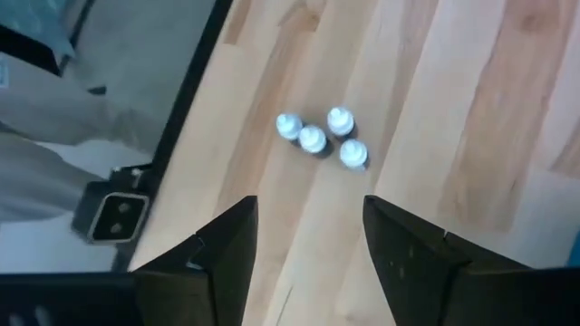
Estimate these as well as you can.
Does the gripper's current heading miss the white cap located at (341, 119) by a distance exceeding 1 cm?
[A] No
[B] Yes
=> B
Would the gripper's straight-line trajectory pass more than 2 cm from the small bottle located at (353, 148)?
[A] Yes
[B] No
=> A
